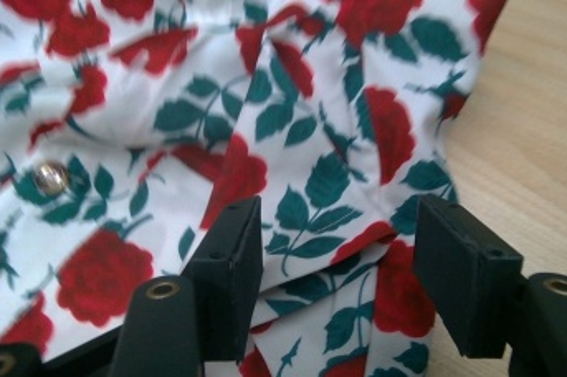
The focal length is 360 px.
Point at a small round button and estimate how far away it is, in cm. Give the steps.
Position in the image: (50, 177)
Edges: (33, 178), (68, 178)
Span in the image = 68 - 33 = 35 px
Actual span: about 1.4 cm
Depth = focal length * actual span / span in the image = 360 * 1.4 / 35 = 14.4 cm
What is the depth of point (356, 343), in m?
0.117
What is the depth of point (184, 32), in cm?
13.3
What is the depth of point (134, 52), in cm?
12.6
